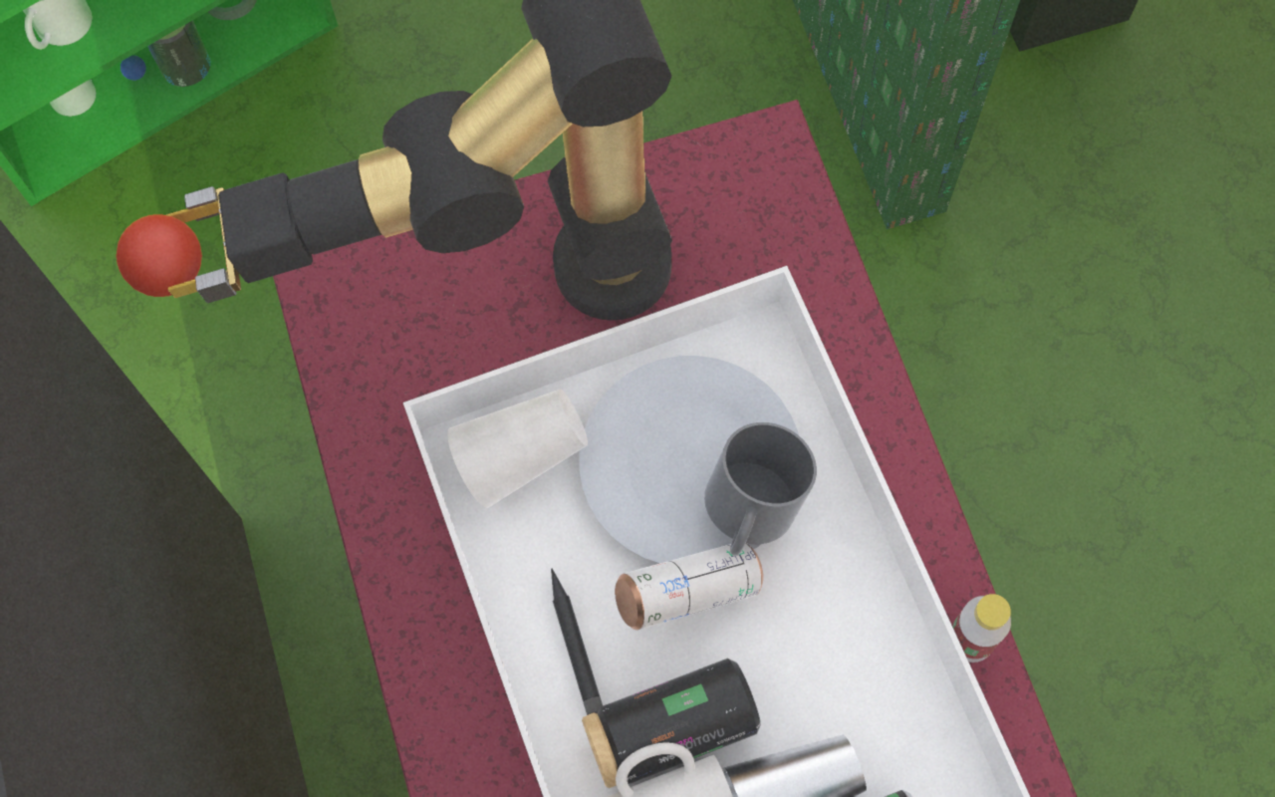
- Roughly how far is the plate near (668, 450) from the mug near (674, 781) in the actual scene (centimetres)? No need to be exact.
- 34 cm
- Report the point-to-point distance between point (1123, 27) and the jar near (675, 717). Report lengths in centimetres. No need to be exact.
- 173 cm
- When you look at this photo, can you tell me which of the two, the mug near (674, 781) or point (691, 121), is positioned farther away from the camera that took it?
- Point (691, 121)
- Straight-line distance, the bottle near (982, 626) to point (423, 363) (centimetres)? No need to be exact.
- 62 cm
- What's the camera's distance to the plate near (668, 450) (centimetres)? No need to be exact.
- 167 cm
